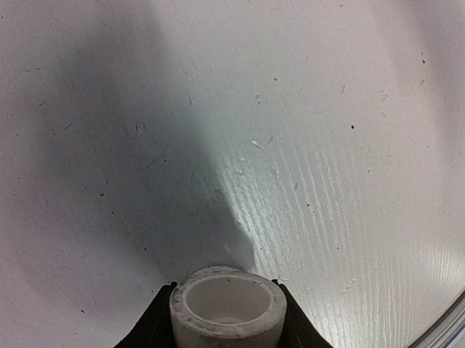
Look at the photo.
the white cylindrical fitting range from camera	3 in
